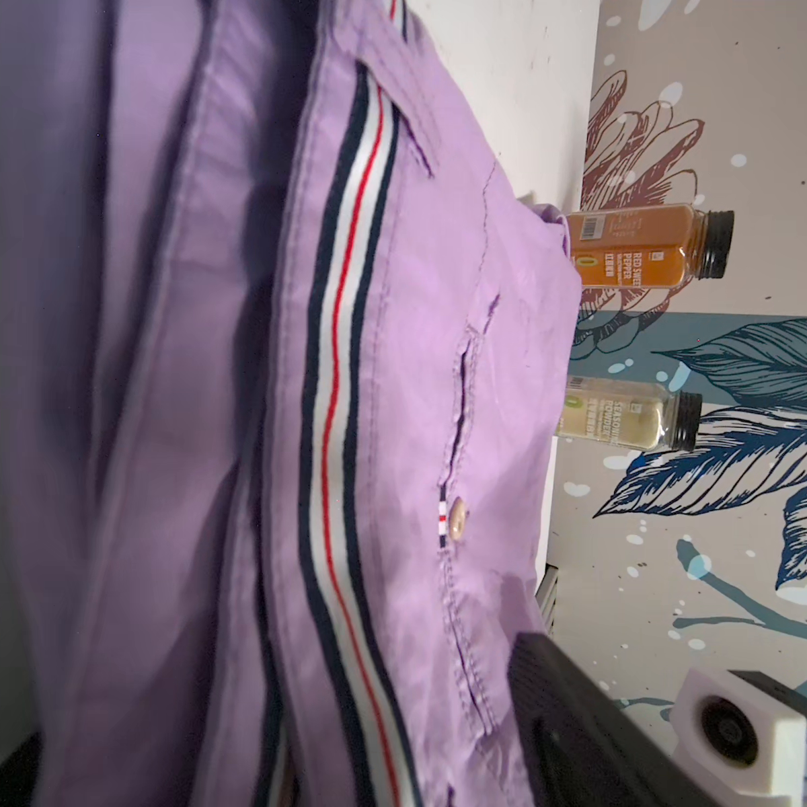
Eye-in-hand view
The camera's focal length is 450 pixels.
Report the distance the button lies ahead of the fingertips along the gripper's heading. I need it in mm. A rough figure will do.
77
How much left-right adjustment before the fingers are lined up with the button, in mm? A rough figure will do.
48 right
